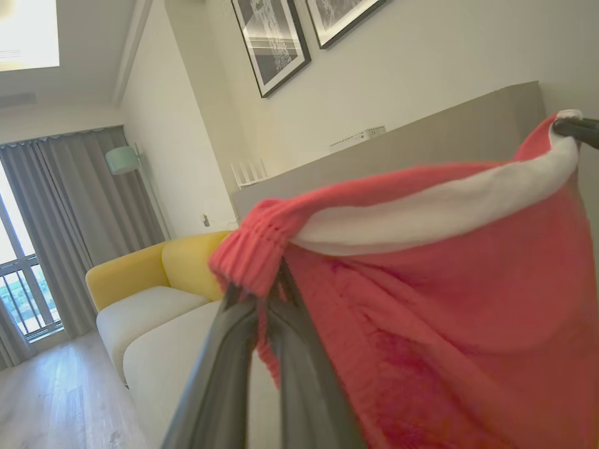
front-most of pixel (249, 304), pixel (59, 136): pixel (249, 304)
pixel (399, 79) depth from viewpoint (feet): 4.1
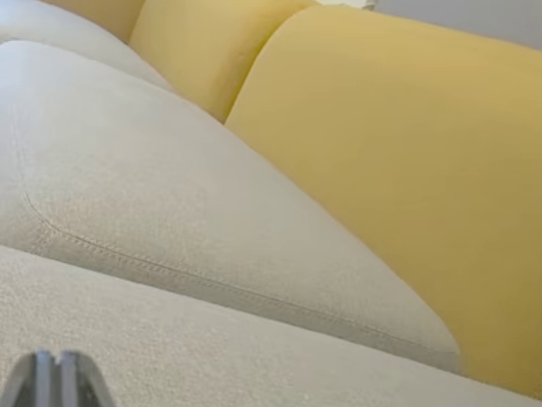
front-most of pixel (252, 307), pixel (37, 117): pixel (252, 307)
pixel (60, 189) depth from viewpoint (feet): 2.1
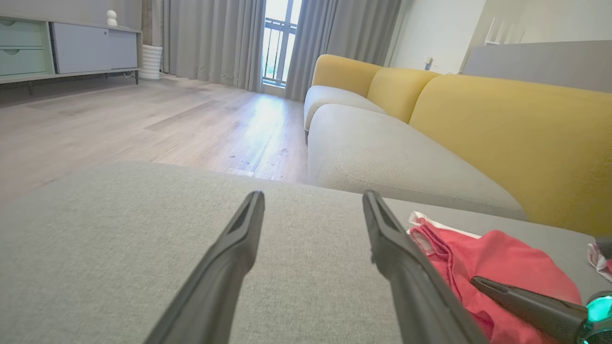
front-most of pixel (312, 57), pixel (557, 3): pixel (557, 3)
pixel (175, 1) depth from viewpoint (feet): 10.3
